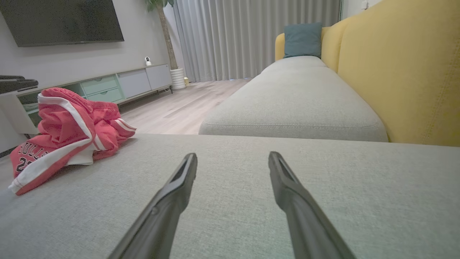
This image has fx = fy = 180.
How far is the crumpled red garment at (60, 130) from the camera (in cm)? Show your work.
Actual size ≈ 14.6 cm
Edges: (43, 90), (75, 164)
Size in pixels = √((75 - 43)² + (164 - 90)²) = 81 px
Distance from the camera = focal length × actual size / size in pixels = 180 × 14.6 / 81 = 32.4 cm
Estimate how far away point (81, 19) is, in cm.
194.3
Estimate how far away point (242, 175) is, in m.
0.24
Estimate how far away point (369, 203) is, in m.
0.17
